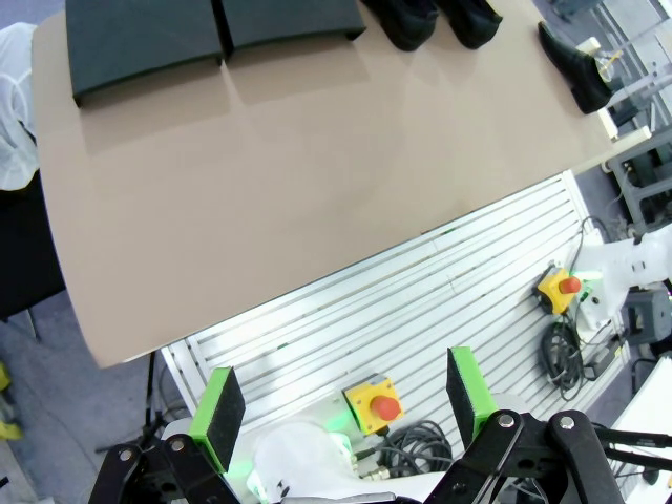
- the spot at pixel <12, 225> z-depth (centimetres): 76.1
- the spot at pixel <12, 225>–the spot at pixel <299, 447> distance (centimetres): 94.2
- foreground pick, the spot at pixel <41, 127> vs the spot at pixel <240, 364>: spot at pixel <41, 127>
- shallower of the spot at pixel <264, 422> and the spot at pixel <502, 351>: spot at pixel <264, 422>
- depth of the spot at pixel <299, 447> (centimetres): 50.4
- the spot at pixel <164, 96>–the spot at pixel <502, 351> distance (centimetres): 78.4
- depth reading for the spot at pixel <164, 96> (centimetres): 47.7
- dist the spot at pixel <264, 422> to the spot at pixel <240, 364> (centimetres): 10.5
